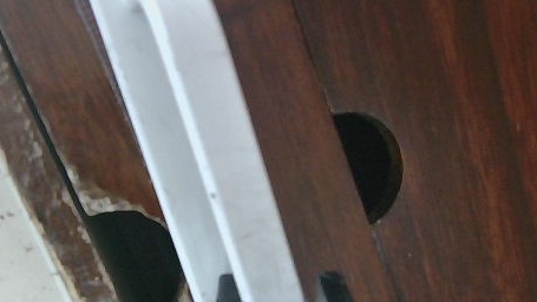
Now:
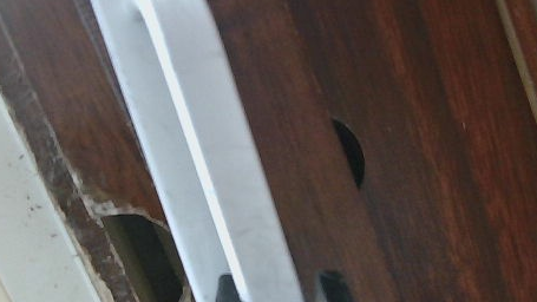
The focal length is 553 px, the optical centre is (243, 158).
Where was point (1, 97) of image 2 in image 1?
out of view
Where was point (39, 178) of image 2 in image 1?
[11, 181]
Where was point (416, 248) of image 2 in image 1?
[454, 267]
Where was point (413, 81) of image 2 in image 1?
[464, 73]
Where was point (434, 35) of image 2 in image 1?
[492, 18]
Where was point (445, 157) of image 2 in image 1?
[494, 163]
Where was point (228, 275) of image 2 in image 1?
moved
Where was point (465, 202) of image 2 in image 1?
[513, 215]
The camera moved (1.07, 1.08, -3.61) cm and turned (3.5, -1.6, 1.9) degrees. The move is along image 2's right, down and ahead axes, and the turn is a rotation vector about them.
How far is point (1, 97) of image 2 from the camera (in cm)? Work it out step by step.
In image 1: out of view, so can't triangulate
Depth by eye: about 18.6 cm
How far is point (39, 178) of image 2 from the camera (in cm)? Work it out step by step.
In image 1: (11, 181)
Lens distortion: small
With the camera's turn undone = (11, 181) rotated by (-3.5, 1.6, -1.9) degrees = (29, 222)
Shift in y = 222 - 178 = 44 px
Pixels from centre = 222 - 158 = 64 px
Depth = (focal length * move down - pixels from centre * move ahead) / shift = (553 * 1.08 - 64 * (-3.61)) / 44 = (597.24 - (-231.04)) / 44 = 828.28 / 44 = 18.8 cm
